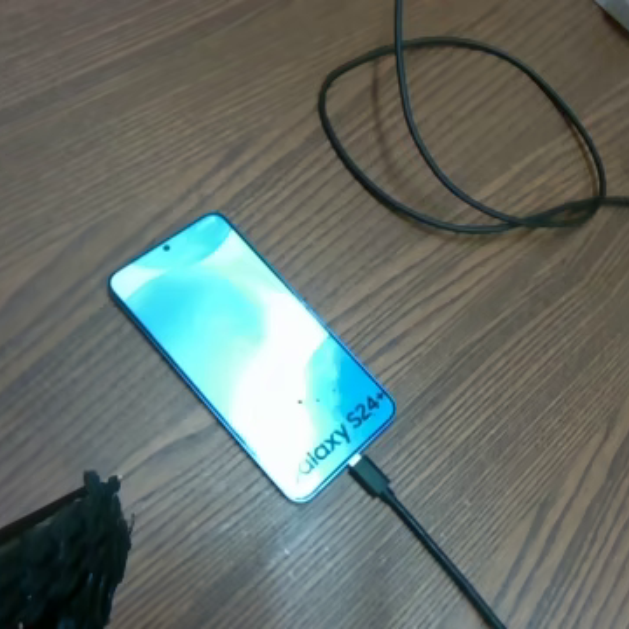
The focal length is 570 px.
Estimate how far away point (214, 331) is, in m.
0.302
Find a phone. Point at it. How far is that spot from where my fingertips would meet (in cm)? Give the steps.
Where the fingertips would meet: pixel (392, 516), depth ≈ 9.5 cm
Phone: pixel (297, 400), depth ≈ 29.9 cm
Forward = object depth - fingertip depth = 29.9 - 9.5 = 20.4 cm
Right of the fingertips ≈ -5.2 cm
Down from the fingertips ≈ 1.1 cm
Straight-line distance = sqrt(forward^2 + right^2 + down^2) = sqrt(20.4^2 + (-5.2)^2 + 1.1^2) = 21.1 cm
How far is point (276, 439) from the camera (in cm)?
29.0
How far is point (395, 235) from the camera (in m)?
0.362
